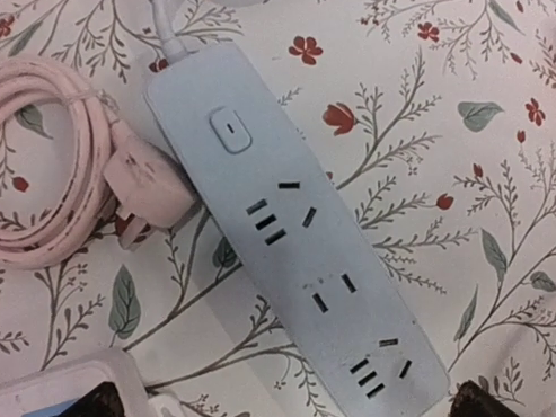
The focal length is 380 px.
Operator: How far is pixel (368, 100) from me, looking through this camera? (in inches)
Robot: 7.0 inches, roughly.
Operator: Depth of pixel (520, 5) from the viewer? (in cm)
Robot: The depth is 20.5 centimetres.
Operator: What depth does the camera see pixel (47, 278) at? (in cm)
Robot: Looks like 15.1 centimetres.
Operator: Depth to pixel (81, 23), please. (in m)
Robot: Looks like 0.171 metres.
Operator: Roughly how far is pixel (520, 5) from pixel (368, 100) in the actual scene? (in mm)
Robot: Around 155 millimetres, point to point.
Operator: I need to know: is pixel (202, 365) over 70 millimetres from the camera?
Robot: yes
